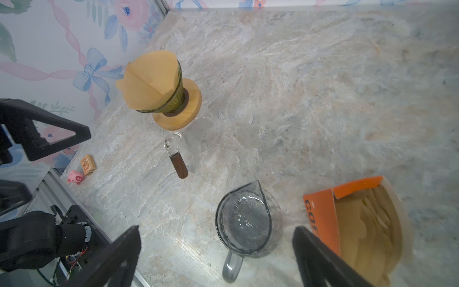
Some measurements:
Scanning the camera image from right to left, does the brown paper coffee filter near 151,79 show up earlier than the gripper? no
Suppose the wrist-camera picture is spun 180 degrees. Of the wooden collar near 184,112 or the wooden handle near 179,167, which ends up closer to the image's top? the wooden handle
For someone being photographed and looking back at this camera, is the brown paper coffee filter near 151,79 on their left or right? right
